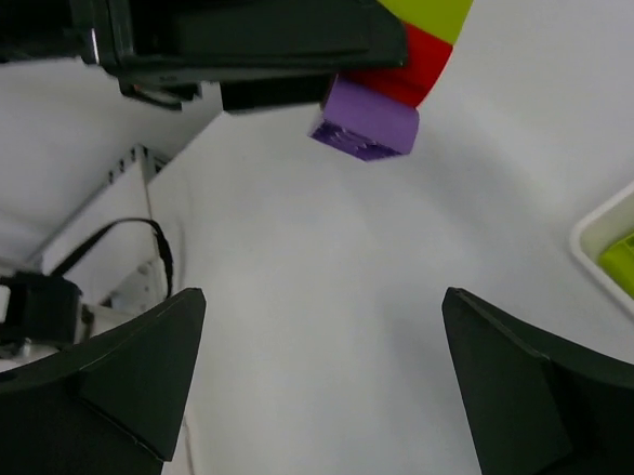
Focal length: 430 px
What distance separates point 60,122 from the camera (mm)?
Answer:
Roughly 655 mm.
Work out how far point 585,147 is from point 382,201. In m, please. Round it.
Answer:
Roughly 0.17 m.
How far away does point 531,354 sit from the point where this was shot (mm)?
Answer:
Roughly 86 mm.
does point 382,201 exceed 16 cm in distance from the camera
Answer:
Yes.
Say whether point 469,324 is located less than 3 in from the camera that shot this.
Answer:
No.
